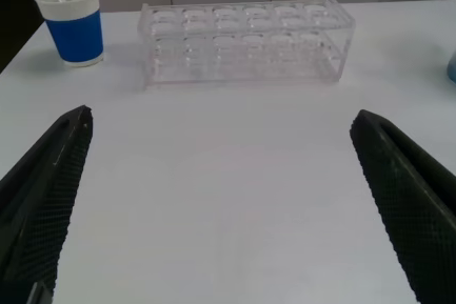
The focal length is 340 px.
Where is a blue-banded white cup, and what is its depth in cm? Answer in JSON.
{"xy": [71, 16], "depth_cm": 40.6}
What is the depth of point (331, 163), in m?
0.308
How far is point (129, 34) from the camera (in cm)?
53.2
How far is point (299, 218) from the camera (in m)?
0.267
